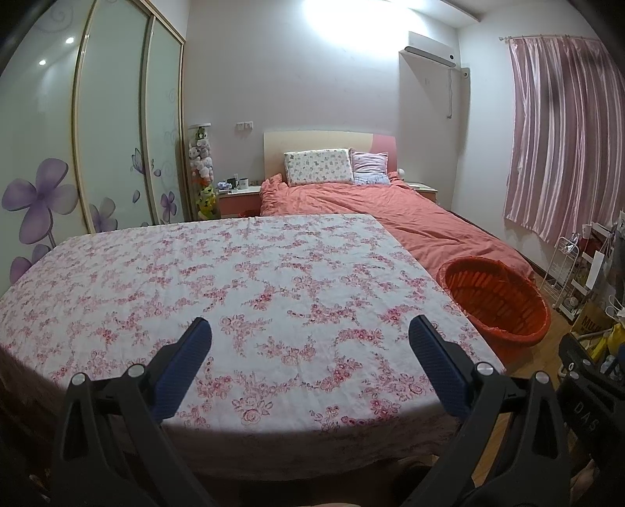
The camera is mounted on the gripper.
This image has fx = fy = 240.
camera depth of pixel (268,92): 2.0 metres.
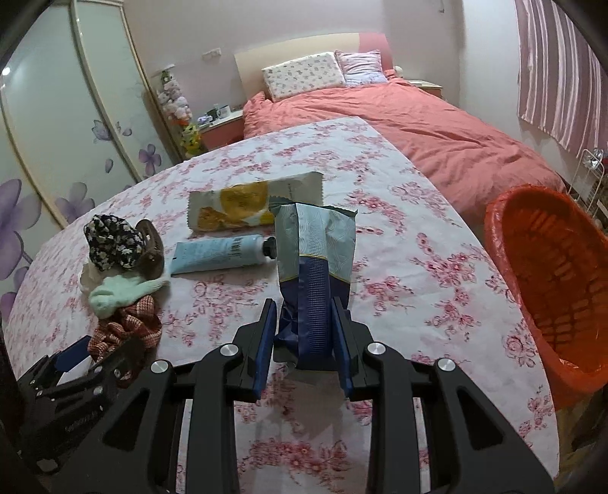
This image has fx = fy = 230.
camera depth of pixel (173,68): 1.4 metres.
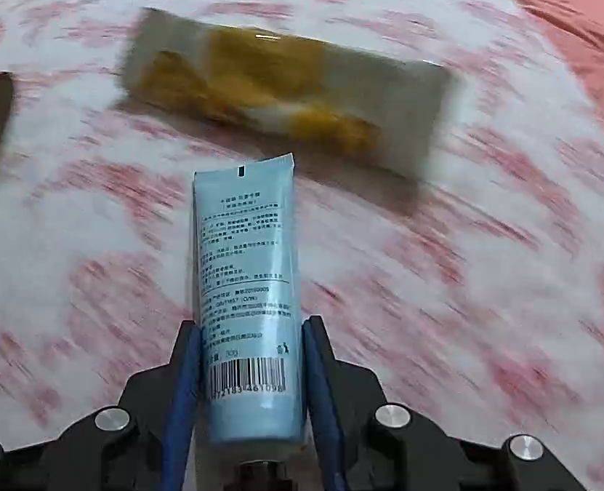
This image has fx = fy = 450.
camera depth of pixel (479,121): 0.2 metres.
